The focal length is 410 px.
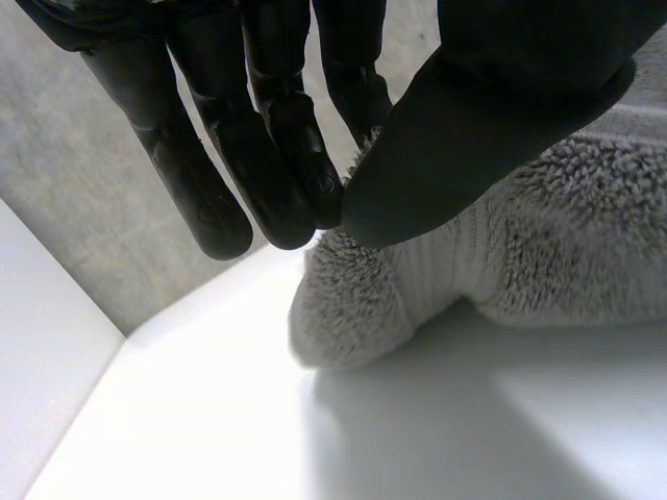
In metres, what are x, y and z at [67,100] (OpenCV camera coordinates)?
(-0.378, -0.217, 0.574)

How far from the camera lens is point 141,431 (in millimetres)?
341

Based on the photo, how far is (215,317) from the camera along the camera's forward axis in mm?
495

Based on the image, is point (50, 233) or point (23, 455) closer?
point (23, 455)

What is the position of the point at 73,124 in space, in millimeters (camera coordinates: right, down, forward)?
(-376, -186, 583)

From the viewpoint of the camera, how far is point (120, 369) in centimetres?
52.9

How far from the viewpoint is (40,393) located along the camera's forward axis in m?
0.449

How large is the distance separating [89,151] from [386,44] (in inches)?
18.84

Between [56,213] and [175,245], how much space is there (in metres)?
0.175

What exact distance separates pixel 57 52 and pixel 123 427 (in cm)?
51.1

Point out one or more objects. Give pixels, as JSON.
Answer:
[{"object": "towel", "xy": [542, 240]}]

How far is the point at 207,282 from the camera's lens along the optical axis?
2.214 ft

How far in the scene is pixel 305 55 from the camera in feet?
2.039

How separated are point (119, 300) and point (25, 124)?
287 millimetres

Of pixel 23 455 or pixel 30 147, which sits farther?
pixel 30 147

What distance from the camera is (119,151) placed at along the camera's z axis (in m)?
0.604

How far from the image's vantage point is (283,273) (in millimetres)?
501

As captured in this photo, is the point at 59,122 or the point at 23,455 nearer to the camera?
the point at 23,455
